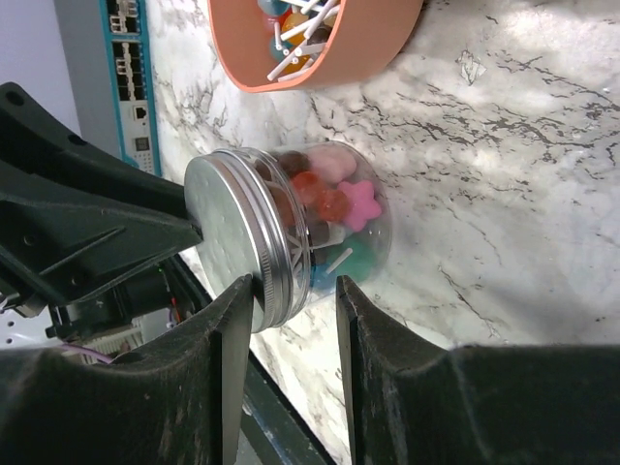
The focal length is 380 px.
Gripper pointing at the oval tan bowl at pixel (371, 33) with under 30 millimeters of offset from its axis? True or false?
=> False
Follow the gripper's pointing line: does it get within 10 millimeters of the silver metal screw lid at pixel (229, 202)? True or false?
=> False
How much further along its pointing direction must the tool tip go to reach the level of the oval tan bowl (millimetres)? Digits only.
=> 53
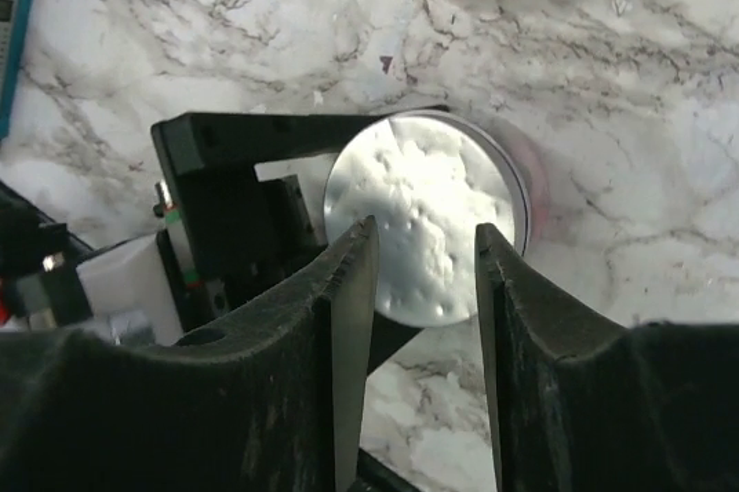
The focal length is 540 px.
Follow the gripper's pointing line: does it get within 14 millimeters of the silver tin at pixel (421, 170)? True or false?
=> False
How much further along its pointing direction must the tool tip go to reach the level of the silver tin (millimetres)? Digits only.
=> 47
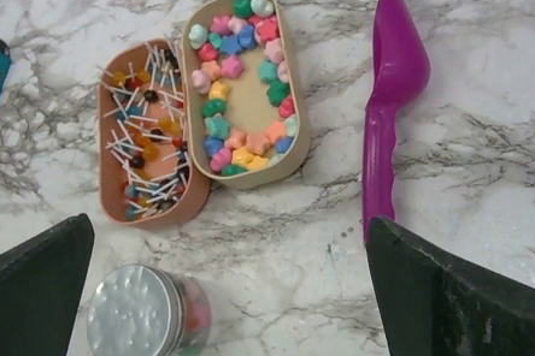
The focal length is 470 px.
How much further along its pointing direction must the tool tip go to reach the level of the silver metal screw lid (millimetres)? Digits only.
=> 73
